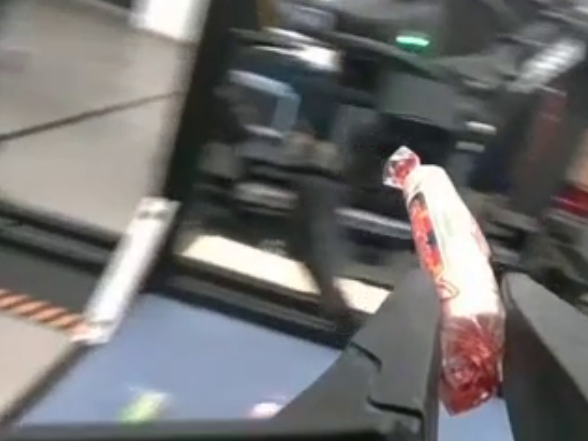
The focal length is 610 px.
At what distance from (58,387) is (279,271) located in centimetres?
31.2

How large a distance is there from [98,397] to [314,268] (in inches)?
10.57

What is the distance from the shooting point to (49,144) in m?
3.327

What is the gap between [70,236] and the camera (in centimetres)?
72.7

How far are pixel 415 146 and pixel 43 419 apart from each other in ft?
1.110

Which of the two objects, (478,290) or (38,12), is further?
(38,12)

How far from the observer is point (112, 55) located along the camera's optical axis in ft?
17.679

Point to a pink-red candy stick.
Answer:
(445, 277)

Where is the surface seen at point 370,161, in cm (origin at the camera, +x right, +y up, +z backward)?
(4.7, 3.5, -36.2)

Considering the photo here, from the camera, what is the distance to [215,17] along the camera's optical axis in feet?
1.925

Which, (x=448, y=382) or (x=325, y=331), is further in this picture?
(x=325, y=331)

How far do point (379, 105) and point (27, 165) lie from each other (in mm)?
2930

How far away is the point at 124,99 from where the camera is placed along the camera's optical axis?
430.7 centimetres

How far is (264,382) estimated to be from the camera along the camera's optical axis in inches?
23.06

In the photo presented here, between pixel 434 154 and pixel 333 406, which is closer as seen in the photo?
pixel 333 406

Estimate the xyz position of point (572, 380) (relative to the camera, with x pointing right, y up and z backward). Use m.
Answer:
(0.031, -0.018, -0.065)

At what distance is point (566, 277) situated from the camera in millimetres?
2175

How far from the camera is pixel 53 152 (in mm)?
3229
